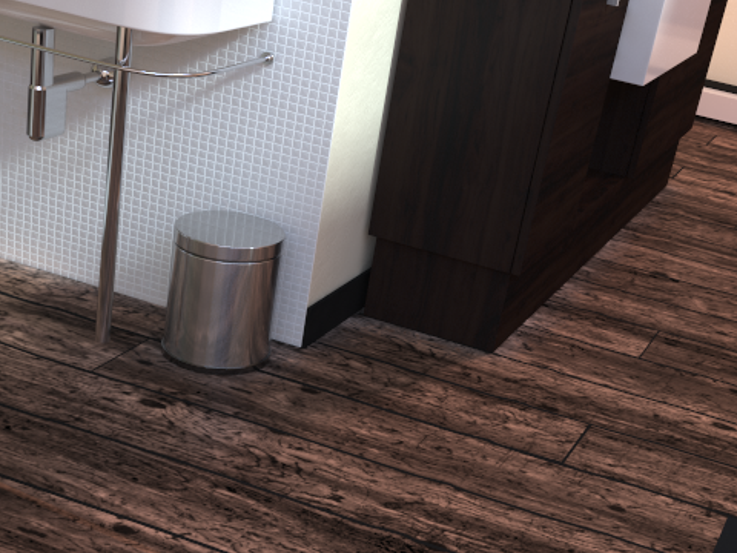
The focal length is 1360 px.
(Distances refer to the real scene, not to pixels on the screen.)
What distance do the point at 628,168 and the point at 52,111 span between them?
1750 mm

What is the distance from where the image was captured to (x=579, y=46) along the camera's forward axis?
9.13ft

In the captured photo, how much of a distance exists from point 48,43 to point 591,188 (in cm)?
160

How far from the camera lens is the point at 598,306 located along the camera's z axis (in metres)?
3.41

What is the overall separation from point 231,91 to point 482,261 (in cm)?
64

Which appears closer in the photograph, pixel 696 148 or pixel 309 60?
pixel 309 60

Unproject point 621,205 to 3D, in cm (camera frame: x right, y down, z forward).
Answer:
(73, -21, 392)

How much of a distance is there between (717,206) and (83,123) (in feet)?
7.53

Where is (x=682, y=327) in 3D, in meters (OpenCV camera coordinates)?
(0.78, 0.13, 3.35)

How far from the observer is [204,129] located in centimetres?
285

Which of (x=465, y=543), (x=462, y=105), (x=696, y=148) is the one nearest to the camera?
(x=465, y=543)

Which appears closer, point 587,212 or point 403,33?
point 403,33

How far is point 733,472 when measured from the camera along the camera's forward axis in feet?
8.66

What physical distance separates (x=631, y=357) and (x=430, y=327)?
0.48 metres

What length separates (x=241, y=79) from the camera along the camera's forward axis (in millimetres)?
2780

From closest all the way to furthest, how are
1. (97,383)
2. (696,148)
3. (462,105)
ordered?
(97,383), (462,105), (696,148)

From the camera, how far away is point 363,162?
9.62 feet

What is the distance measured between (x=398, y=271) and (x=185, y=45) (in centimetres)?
68

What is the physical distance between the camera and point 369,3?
2709mm

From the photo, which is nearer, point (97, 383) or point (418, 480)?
point (418, 480)

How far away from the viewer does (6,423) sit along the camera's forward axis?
246 centimetres

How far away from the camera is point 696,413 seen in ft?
9.44

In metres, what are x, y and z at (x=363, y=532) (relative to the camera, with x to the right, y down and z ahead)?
(-0.01, 0.43, 2.26)
